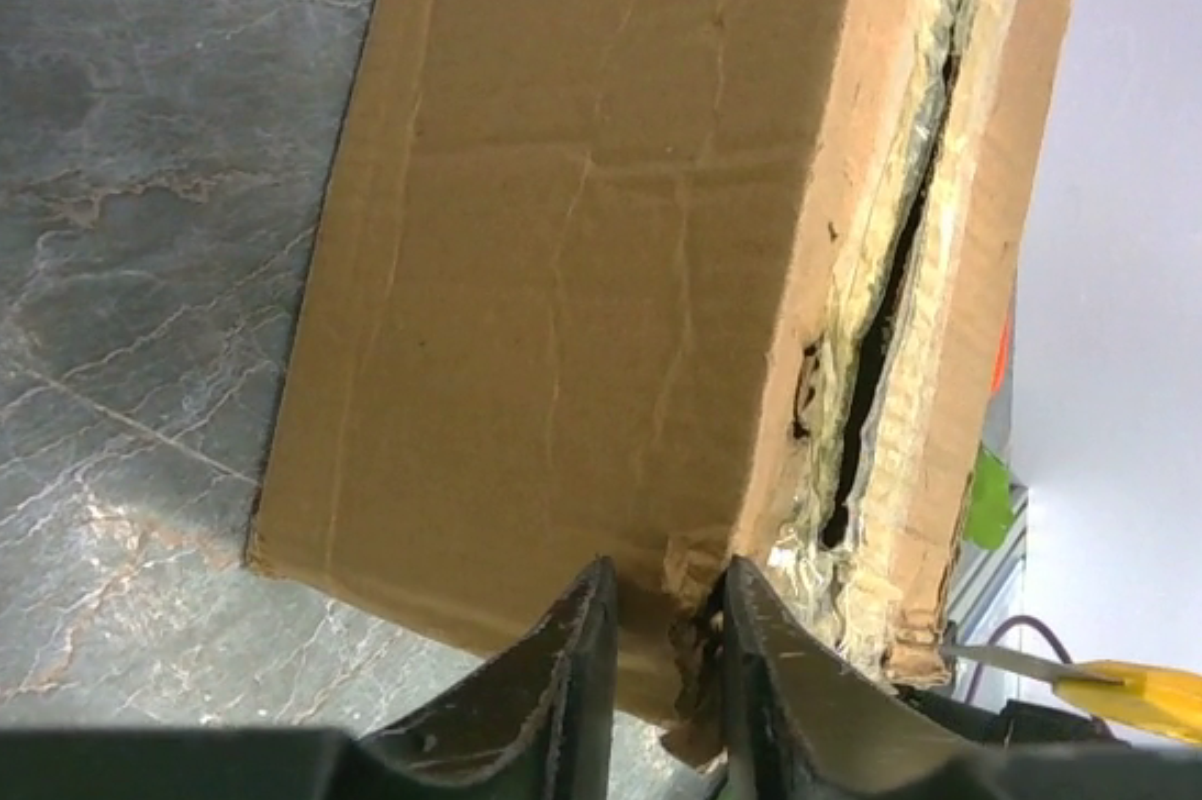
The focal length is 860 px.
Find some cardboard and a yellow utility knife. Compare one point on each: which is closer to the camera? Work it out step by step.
Cardboard: pixel (629, 165), depth ≈ 15.6 cm
Yellow utility knife: pixel (1176, 704), depth ≈ 11.8 cm
Comparison: 11.8 < 15.6
Answer: yellow utility knife
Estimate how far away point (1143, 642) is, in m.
0.81
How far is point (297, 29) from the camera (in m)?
0.20
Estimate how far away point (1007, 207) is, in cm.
21.8
